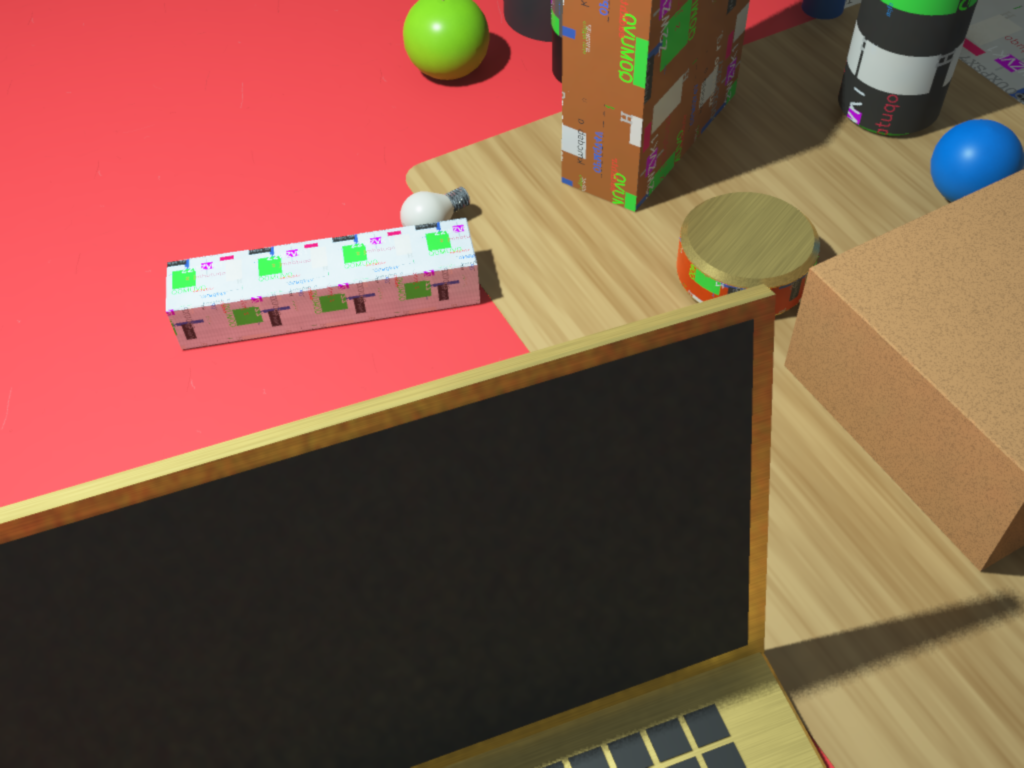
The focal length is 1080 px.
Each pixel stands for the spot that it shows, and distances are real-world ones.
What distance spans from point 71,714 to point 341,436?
149 millimetres

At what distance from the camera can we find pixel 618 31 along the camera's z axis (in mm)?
634

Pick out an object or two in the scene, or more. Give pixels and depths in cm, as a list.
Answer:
- ball [974, 157]: 68.3 cm
- box [321, 283]: 64.7 cm

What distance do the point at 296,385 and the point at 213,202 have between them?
18.3cm

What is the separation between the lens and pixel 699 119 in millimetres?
762

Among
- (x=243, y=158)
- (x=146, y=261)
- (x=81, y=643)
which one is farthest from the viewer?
(x=243, y=158)

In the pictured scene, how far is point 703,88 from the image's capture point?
74.2 cm

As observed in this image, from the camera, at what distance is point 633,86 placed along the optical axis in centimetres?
65.6

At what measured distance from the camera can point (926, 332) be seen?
0.547m

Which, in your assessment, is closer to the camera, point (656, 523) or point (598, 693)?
point (656, 523)

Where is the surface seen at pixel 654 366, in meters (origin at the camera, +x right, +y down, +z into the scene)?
(0.052, -0.006, 0.398)

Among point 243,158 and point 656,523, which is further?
point 243,158

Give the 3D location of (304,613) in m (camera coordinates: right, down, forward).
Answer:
(-0.078, 0.087, 0.408)

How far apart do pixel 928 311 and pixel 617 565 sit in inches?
9.04

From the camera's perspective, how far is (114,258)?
2.358ft

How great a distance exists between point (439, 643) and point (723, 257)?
0.320m

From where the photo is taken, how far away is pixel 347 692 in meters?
0.439

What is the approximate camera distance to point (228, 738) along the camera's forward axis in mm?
432
